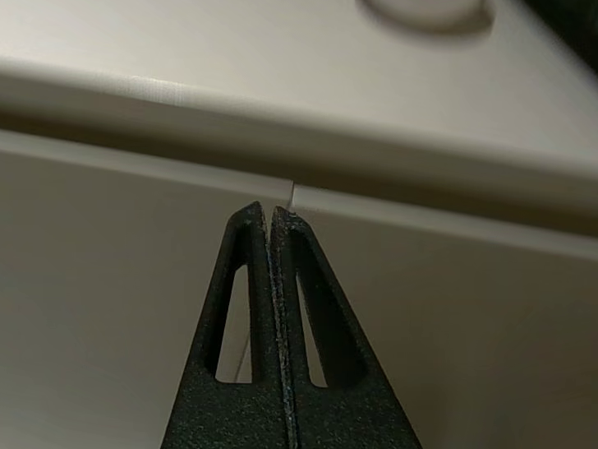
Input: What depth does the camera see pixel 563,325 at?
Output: 34.3 cm.
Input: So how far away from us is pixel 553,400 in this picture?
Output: 42.2 cm.
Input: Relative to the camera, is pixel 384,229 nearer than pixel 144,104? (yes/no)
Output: No.
